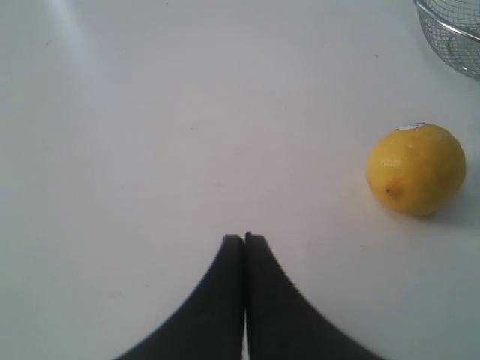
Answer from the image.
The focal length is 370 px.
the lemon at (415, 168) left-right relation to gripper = right
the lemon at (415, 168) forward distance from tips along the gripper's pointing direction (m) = 0.10
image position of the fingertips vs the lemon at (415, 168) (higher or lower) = lower
